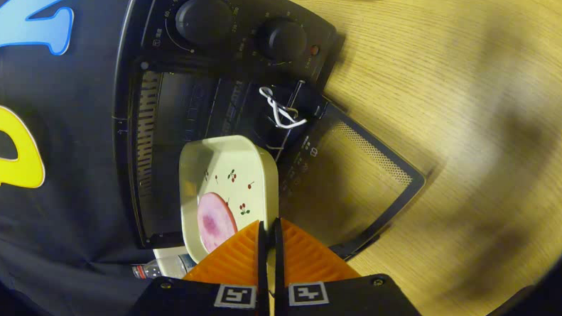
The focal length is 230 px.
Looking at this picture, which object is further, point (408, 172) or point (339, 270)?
point (408, 172)

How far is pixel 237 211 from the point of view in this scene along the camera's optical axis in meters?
0.175

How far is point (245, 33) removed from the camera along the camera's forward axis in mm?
136

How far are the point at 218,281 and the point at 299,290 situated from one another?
3.7cm

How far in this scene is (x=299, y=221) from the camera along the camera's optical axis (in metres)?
0.222

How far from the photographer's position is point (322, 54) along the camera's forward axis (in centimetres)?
18.7

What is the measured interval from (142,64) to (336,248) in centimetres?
21.3

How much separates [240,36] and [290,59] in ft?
0.145

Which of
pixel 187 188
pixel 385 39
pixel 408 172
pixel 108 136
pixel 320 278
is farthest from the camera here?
pixel 108 136

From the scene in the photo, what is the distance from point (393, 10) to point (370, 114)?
114mm

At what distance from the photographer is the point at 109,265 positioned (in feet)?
1.815

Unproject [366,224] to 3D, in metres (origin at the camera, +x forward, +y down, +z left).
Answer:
(0.154, 0.057, -0.063)

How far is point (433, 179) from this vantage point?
149mm

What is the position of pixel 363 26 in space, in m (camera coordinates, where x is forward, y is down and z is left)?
(0.172, -0.138, -0.082)

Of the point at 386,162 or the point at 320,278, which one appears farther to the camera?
the point at 386,162

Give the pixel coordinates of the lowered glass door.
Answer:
(357, 194)

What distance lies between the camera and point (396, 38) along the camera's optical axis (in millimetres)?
151

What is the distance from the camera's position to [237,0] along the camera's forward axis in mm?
114
